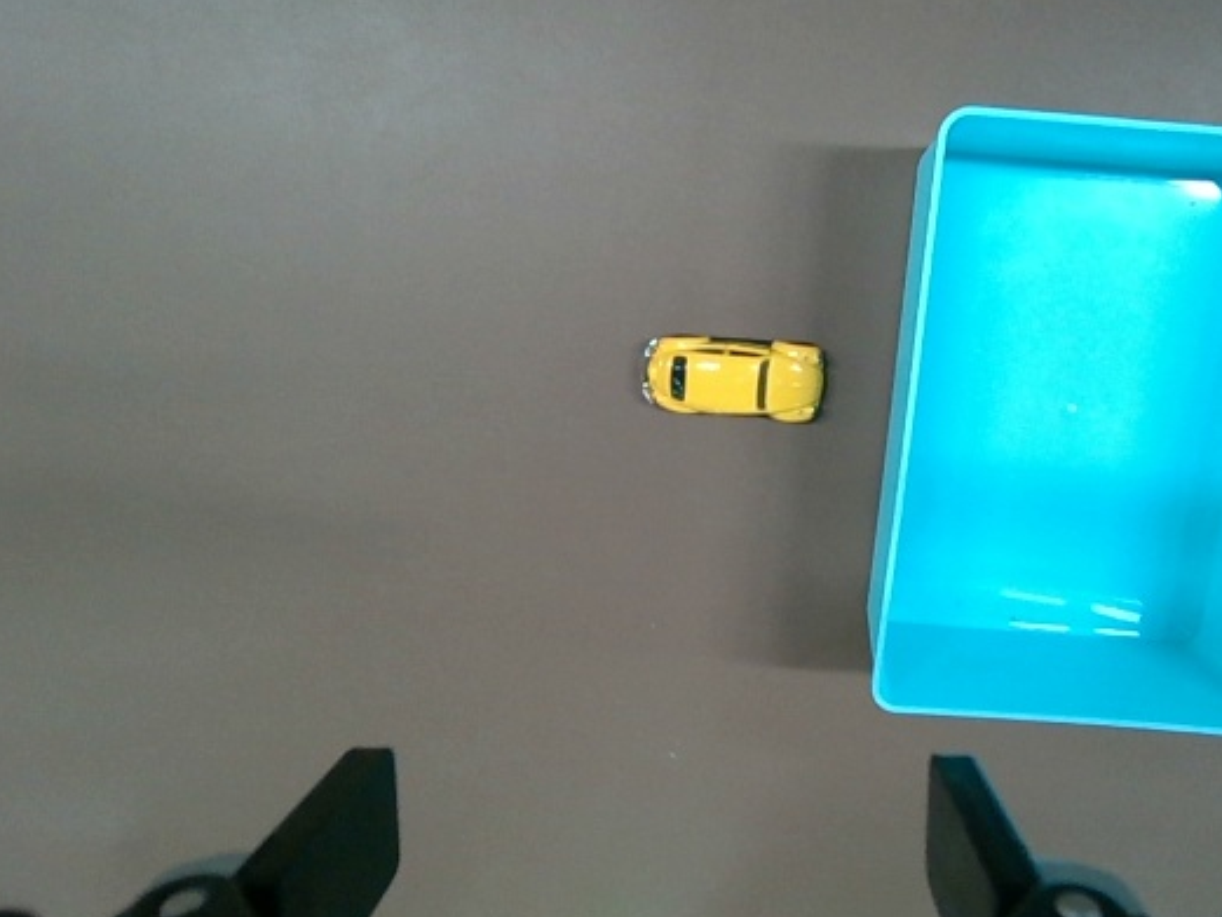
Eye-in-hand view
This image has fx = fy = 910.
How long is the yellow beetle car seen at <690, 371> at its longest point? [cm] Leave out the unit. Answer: 10.7
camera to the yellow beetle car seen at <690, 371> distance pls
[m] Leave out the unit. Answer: 0.532
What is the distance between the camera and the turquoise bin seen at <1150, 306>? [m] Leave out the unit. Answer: 0.548
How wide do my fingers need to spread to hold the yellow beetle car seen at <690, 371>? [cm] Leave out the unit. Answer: 4.4
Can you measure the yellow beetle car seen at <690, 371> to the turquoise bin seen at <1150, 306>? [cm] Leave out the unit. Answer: 28.2
